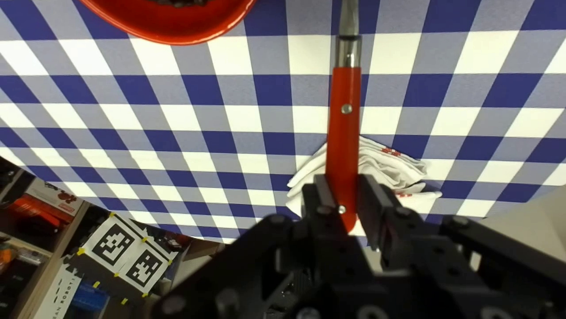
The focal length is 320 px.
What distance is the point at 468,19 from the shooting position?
28.3 cm

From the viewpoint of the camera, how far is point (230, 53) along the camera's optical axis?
13.08 inches

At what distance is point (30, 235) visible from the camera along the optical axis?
1.852 metres

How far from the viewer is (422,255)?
0.316 feet

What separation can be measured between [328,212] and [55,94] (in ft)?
1.377

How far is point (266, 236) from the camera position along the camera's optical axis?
109 millimetres

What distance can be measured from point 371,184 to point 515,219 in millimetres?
1392

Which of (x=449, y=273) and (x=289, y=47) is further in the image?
(x=289, y=47)

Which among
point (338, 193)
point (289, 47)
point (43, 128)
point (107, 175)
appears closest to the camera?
point (338, 193)

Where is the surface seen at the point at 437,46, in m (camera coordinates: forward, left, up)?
(0.305, -0.146, 0.106)

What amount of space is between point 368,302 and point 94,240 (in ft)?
6.795

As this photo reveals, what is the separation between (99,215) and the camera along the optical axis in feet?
6.696

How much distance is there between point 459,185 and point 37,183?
83.25 inches

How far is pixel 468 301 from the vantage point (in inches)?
3.01

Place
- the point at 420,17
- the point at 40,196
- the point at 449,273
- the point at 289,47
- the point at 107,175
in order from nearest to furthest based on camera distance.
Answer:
the point at 449,273
the point at 420,17
the point at 289,47
the point at 107,175
the point at 40,196

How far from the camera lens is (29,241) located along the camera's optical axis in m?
1.817

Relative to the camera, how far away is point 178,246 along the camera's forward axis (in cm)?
173.2

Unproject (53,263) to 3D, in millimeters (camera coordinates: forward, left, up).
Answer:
(1759, 1238, -566)

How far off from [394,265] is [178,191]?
0.480 metres

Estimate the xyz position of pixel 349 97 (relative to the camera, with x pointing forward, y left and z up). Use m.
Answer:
(0.159, -0.033, 0.030)

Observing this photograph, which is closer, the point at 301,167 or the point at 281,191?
the point at 301,167

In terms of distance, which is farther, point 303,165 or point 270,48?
point 303,165

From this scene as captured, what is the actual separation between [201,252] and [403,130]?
1.463 meters
